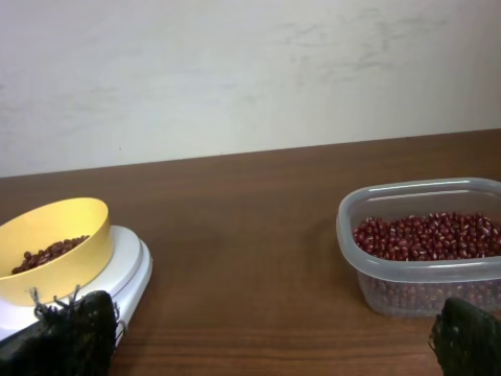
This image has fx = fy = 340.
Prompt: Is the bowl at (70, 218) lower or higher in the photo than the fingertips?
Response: The bowl at (70, 218) is higher in the photo.

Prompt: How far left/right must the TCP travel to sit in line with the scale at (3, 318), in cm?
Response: 24.5 cm to the left or so.

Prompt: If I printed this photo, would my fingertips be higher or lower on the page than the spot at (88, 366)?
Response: The fingertips are higher in the photo.

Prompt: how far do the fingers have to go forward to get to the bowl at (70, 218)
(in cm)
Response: Close to 24.6 cm.

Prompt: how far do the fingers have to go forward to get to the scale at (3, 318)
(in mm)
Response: Roughly 148 mm ahead of the tips.

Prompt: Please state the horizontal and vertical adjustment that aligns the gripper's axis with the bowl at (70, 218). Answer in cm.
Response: The gripper should go 23.0 cm to the left and 11.2 cm down.

